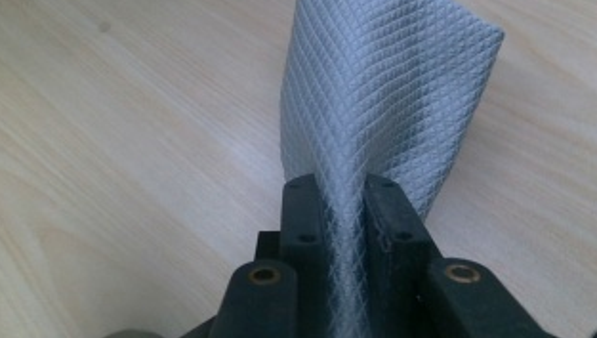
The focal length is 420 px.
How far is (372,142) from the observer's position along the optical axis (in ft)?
0.324

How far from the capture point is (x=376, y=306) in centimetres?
8.1

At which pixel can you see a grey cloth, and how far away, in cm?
(384, 81), 10.1 cm

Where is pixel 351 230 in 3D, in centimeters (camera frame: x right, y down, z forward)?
(1.2, 1.3, 9.1)

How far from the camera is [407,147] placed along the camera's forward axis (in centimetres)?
11.2

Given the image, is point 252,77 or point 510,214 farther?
point 252,77

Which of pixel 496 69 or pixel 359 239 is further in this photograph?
pixel 496 69

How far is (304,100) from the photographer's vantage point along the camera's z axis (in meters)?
0.109

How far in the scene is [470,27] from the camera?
11.8 cm

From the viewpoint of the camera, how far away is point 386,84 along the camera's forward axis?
101 millimetres

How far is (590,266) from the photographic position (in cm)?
13.4

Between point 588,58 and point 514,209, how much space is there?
7.6 centimetres

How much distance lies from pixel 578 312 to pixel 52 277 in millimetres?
179

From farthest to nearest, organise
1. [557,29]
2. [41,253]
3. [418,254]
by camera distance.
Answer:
[557,29] → [41,253] → [418,254]

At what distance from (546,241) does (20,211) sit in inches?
7.61

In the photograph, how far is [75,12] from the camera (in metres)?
0.201

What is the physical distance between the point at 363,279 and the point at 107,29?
0.566 feet

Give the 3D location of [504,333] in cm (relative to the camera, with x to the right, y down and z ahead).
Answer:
(2.8, 2.2, 5.5)
